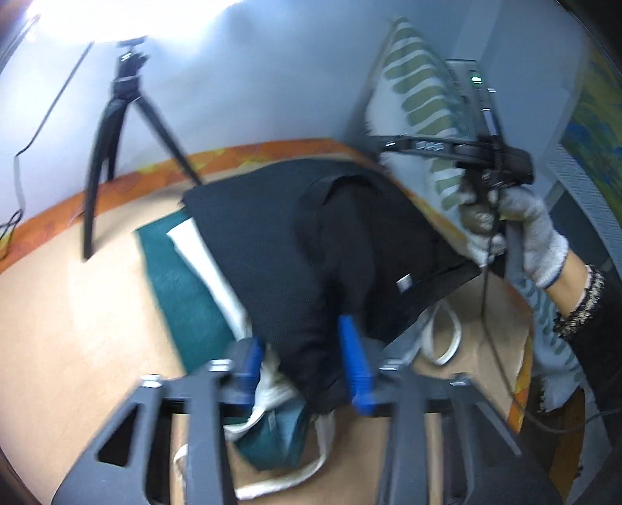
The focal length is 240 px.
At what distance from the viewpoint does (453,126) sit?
1.212ft

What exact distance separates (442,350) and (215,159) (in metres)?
0.37

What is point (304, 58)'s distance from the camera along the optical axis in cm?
28.7

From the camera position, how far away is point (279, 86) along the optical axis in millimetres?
300

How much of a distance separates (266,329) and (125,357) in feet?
0.39

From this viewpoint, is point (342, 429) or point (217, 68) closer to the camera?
point (342, 429)

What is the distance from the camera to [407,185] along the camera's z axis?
0.47 m

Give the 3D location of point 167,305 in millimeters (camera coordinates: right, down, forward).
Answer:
(-85, 31, 124)

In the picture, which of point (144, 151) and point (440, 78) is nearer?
point (144, 151)

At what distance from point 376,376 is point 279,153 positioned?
1.294 feet

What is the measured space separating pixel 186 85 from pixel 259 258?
245 mm

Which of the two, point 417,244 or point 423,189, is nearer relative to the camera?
point 417,244

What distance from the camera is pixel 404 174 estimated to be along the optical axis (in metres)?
0.47

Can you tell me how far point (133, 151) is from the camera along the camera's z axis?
0.22m

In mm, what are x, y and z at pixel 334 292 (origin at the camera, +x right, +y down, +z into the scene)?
(14, 19, 118)

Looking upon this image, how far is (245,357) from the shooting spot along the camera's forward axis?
8.1 cm

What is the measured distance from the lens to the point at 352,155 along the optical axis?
0.48 meters
